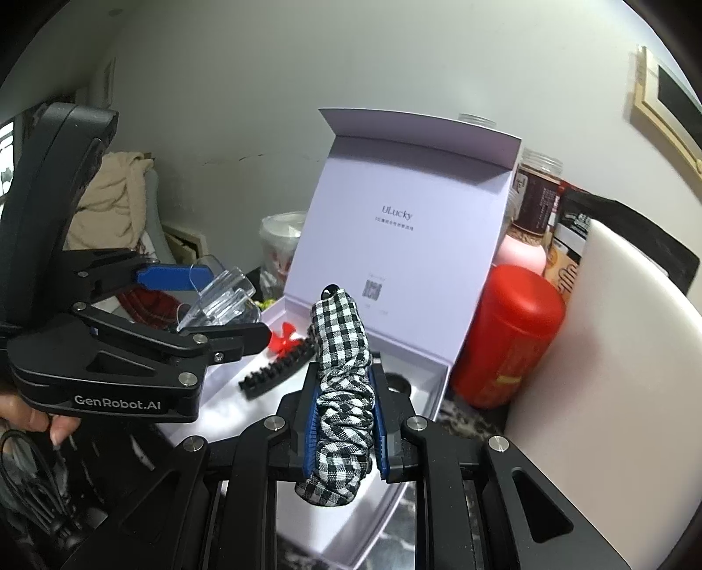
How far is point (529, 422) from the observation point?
0.205 m

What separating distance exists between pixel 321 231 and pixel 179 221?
34.59 inches

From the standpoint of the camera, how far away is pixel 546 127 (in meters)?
0.259

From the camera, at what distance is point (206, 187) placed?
71.3 cm

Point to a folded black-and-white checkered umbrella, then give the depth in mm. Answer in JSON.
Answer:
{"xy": [345, 394], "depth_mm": 93}

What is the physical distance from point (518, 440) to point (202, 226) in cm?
99.1

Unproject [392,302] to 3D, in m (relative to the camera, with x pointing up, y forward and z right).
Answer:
(-0.004, 0.289, 0.051)

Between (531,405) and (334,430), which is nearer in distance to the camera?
(334,430)

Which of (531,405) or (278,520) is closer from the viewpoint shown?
(278,520)

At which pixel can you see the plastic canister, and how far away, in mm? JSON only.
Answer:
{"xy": [509, 337], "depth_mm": 222}

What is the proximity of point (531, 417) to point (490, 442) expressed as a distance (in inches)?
8.47

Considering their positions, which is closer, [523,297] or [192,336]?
[192,336]

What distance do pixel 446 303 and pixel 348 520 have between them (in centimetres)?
23.3

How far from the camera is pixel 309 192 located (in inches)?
21.26

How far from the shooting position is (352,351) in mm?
104

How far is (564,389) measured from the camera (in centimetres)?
16.5

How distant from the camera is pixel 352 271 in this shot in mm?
306

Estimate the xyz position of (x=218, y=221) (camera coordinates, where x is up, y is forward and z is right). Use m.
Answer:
(0.245, 0.755, -0.399)

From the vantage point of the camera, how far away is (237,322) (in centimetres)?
15.2
